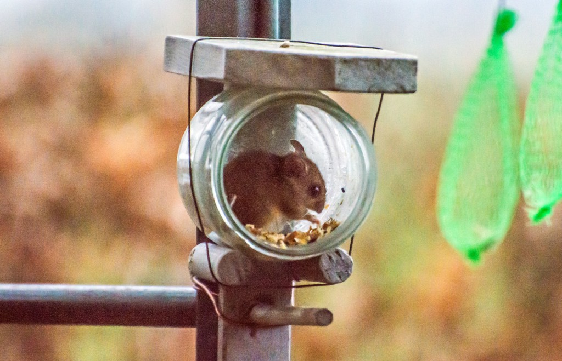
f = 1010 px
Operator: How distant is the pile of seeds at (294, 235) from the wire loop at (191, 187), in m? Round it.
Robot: 0.07 metres
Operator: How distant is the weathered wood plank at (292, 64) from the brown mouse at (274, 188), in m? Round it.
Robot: 0.09 metres
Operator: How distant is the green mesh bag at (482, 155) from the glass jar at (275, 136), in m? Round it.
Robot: 0.21 metres
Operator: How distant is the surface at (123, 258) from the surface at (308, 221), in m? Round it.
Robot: 0.40 metres
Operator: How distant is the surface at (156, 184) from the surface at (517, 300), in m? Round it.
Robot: 0.38 metres
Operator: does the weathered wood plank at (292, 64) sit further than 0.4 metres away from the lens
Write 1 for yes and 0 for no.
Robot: 1
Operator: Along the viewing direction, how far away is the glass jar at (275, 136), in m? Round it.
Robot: 0.64 metres
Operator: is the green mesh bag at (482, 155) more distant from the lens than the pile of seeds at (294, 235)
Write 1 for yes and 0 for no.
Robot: 1
